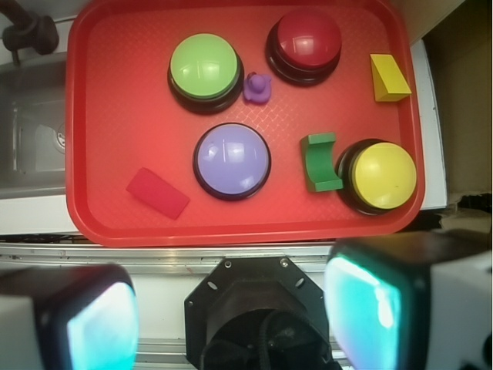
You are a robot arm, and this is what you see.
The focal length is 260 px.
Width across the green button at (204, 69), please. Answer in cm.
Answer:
7.2 cm.
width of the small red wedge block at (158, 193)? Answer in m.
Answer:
0.032 m.
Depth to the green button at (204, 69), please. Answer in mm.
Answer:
253 mm.
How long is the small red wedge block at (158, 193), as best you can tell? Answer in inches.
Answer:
2.5 in.
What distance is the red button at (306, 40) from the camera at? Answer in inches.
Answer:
10.1 in.
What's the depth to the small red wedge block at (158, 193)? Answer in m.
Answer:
0.274 m.
